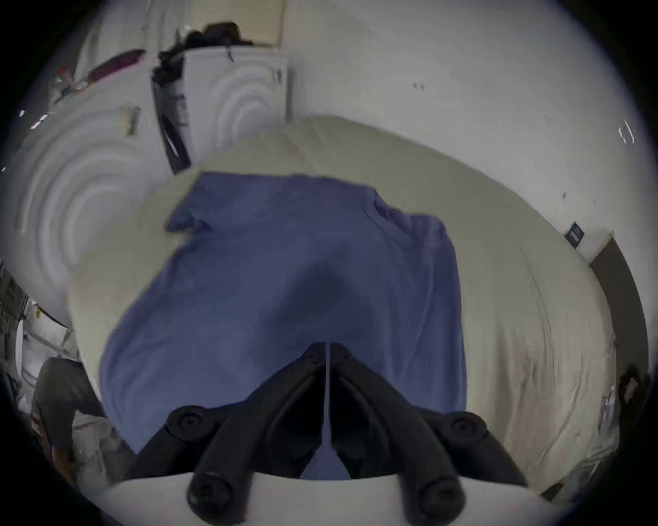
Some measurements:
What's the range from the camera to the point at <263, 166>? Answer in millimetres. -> Close to 322 millimetres.
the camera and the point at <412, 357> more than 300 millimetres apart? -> nope
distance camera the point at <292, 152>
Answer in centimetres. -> It's 36.8 centimetres away.
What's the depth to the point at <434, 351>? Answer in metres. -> The depth is 0.156 metres.
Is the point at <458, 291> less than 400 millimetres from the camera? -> yep
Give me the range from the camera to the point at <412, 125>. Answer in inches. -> It's about 27.7 inches away.
